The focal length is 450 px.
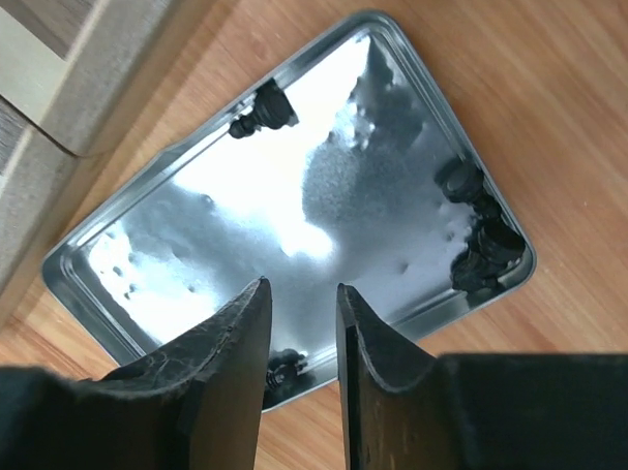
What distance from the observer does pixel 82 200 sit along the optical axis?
0.659ft

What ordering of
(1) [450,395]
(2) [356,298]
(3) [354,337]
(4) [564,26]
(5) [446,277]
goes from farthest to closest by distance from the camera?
(5) [446,277] → (4) [564,26] → (2) [356,298] → (3) [354,337] → (1) [450,395]

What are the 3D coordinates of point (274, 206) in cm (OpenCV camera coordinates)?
(-1.7, -1.2, 18.8)

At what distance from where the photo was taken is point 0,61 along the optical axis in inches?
6.22

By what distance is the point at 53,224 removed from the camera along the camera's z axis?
19.4cm

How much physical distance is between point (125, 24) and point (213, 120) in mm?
43

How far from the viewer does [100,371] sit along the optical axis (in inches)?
9.51

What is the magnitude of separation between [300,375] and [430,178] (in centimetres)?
11.3

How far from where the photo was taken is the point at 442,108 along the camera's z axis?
0.16 meters

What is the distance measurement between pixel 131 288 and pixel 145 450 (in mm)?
174

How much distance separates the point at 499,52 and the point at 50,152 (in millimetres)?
168

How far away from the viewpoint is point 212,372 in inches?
3.05

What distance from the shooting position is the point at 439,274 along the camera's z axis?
18.7 centimetres

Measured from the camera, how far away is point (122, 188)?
0.622ft

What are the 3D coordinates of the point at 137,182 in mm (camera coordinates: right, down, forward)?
(-76, -23, 192)

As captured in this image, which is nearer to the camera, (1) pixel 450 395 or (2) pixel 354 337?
(1) pixel 450 395

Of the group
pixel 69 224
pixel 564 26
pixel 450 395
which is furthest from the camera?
pixel 69 224

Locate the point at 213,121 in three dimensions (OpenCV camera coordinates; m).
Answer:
(-0.039, -0.044, 0.173)

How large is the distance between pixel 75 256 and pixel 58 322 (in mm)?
46

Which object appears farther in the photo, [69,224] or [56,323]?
[56,323]

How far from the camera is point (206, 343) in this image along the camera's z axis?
9.2 centimetres

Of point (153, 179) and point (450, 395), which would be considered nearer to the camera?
point (450, 395)
